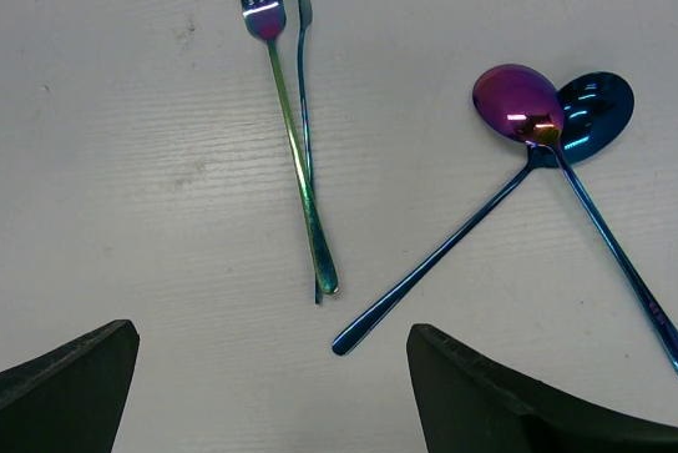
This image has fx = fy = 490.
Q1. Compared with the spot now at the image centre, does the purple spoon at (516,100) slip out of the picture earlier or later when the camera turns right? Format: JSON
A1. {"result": "later"}

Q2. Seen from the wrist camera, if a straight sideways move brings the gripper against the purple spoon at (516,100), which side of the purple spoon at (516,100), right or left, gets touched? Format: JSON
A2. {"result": "left"}

